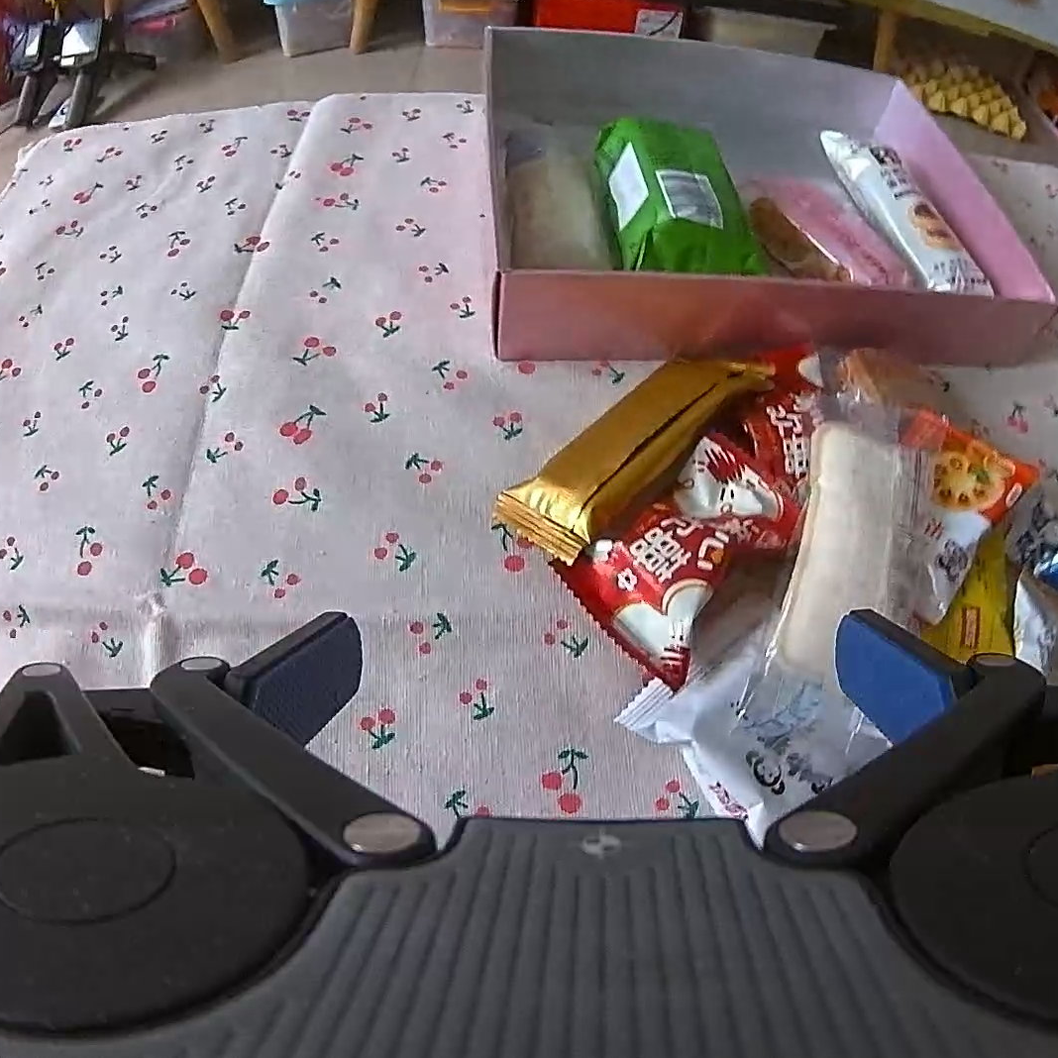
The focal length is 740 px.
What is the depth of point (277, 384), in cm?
25.8
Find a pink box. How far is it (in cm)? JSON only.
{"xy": [766, 109], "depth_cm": 39.8}
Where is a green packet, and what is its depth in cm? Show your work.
Pixel: (667, 185)
Edges: (614, 217), (734, 185)
Span in the image = sqrt((734 - 614)**2 + (217 - 185)**2) = 124 px
True span ~ 5.0 cm
Depth = focal length * true span / span in the image = 740 * 5.0 / 124 = 29.8 cm
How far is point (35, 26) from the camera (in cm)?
80.8
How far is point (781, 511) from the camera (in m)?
0.228
